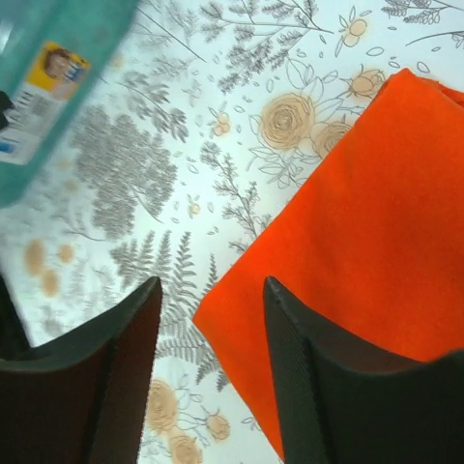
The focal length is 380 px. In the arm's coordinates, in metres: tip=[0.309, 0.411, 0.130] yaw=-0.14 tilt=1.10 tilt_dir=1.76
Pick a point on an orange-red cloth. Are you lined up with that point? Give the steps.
Orange-red cloth: at (398, 241)
Going straight down, the gripper lands at: (307, 285)
Gap right in the image ~ 0.058 m
Gap up in the image ~ 0.022 m
Image right, in the arm's axes = (cos(yaw), sin(yaw)) = (cos(-0.14), sin(-0.14)) = (0.990, -0.140)
Image up, in the arm's axes = (-sin(yaw), cos(yaw)) = (0.140, 0.990)
Move = gap right * image right + gap up * image up = 0.058 * (0.990, -0.140) + 0.022 * (0.140, 0.990) = (0.061, 0.014) m
Target = tip + move = (0.309, 0.411) + (0.061, 0.014) = (0.370, 0.425) m
Length of the move = sqrt(0.061**2 + 0.014**2) = 0.063 m
Lined up (within 0.02 m)? 0.063 >= 0.02, so no
